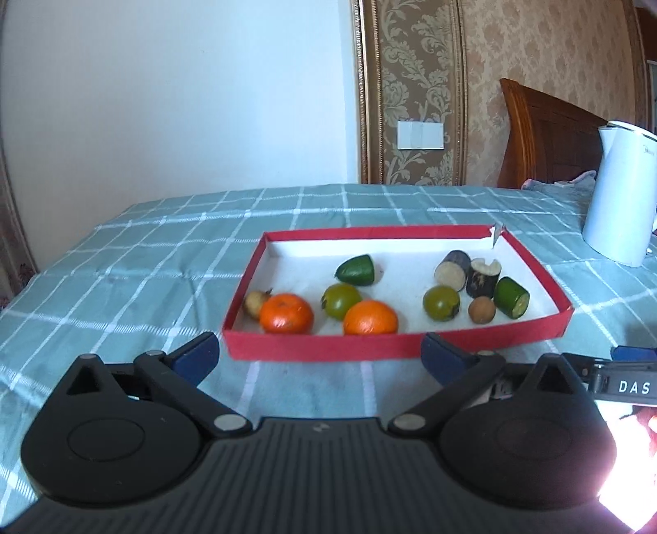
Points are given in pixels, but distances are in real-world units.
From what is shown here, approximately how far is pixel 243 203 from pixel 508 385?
58.9cm

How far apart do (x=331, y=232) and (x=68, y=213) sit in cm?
98.8

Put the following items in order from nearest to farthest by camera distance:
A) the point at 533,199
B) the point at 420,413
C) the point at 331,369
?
the point at 420,413 → the point at 331,369 → the point at 533,199

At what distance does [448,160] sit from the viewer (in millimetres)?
930

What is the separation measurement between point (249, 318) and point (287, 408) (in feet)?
0.329

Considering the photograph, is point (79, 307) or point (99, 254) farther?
point (99, 254)

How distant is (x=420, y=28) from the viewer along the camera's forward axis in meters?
0.709

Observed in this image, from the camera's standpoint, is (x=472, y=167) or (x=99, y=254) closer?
(x=99, y=254)

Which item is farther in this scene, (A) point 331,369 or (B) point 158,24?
(B) point 158,24

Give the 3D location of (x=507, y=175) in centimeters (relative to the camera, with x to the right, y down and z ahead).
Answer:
(73.3, -33.2, 100.3)

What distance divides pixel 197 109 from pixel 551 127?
53.46 inches

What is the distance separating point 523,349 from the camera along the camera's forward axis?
0.217 meters

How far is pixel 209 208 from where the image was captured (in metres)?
0.597

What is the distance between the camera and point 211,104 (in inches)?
30.43

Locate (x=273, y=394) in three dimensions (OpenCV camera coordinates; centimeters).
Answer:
(-3.4, 9.8, 20.7)

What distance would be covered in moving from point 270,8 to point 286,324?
35.72 inches

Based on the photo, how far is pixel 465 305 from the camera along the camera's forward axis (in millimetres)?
280

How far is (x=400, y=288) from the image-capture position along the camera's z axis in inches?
12.32

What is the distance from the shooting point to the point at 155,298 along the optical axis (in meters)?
0.316

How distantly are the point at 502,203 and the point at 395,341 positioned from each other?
502 mm

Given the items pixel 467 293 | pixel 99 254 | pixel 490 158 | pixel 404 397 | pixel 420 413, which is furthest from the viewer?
pixel 490 158

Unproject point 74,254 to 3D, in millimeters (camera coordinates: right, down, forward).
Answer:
(-466, -11, 444)

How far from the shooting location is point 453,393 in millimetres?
70
